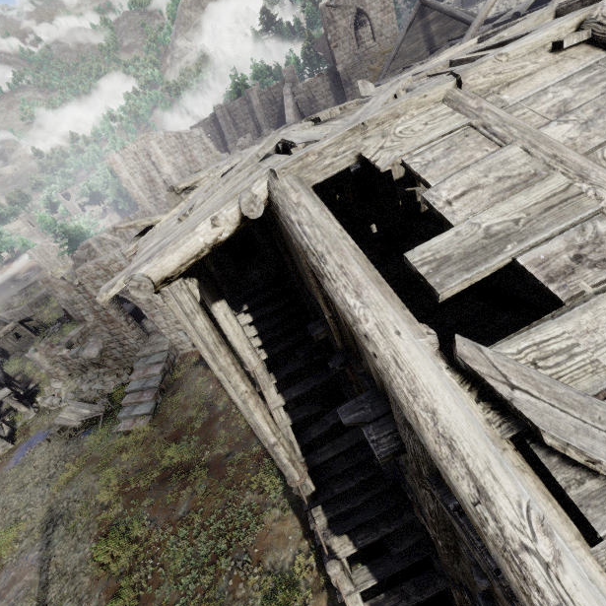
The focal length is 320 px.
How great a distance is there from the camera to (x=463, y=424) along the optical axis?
2282mm

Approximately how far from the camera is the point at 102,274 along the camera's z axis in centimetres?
1780

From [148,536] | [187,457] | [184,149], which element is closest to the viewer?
[148,536]

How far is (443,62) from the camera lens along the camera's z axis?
635 cm

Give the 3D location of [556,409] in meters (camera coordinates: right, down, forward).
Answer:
(1.71, 0.72, 2.12)

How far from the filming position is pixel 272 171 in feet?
13.6

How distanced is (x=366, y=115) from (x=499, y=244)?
245cm

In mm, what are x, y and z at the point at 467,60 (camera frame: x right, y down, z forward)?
(2928, -4315, 5607)

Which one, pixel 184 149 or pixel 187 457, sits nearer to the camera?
pixel 187 457

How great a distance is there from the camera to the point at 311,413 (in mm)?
8143

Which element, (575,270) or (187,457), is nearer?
(575,270)

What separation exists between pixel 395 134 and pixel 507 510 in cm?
401

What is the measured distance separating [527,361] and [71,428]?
970 inches

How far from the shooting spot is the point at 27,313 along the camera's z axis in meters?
54.9

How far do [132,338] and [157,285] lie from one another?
1870 centimetres

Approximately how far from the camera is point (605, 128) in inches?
130

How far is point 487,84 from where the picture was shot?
404cm

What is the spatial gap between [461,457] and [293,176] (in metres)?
3.49

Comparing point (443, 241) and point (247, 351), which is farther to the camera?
point (247, 351)

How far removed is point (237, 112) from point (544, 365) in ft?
144

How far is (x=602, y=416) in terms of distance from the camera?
2.09 m

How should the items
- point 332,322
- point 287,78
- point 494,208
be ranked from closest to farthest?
point 494,208
point 332,322
point 287,78

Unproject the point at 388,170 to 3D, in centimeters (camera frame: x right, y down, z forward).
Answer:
(186, -287, 685)
